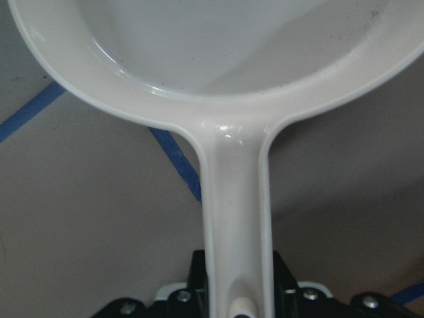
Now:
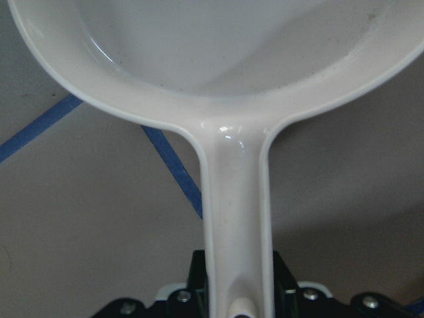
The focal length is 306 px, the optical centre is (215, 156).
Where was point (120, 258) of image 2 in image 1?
[117, 244]
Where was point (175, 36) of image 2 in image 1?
[167, 9]
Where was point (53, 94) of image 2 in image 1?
[44, 76]
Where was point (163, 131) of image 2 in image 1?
hidden
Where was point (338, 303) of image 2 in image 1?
on the gripper
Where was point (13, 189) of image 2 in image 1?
[6, 176]
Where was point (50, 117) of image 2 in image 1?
[42, 100]
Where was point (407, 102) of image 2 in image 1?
[407, 71]
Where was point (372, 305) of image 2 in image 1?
on the gripper
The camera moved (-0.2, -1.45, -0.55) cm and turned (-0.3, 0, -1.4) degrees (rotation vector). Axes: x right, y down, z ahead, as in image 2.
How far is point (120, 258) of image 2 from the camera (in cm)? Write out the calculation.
Same point in image 1: (117, 244)
Lens distortion: small
With the camera's turn undone = (117, 244) rotated by (0.3, 0, 1.4) degrees = (115, 240)
Shift in y = 240 - 258 = -18 px
Pixels from centre = 240 - 156 = 84 px
Depth = (focal length * move down - pixels from centre * move ahead) / shift = (306 * (-1.45) - 84 * (-0.55)) / (-18) = (-443.7 - (-46.2)) / (-18) = -397.5 / (-18) = 22.1 cm
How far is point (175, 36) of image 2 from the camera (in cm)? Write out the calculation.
Same point in image 1: (167, 9)
Lens distortion: small
With the camera's turn undone = (167, 9) rotated by (0.3, 0, 1.4) degrees = (171, 6)
Shift in y = 6 - 36 = -30 px
Pixels from centre = 6 - 156 = -150 px
Depth = (focal length * move down - pixels from centre * move ahead) / shift = (306 * (-1.45) - (-150) * (-0.55)) / (-30) = (-443.7 - 82.5) / (-30) = -526.2 / (-30) = 17.5 cm
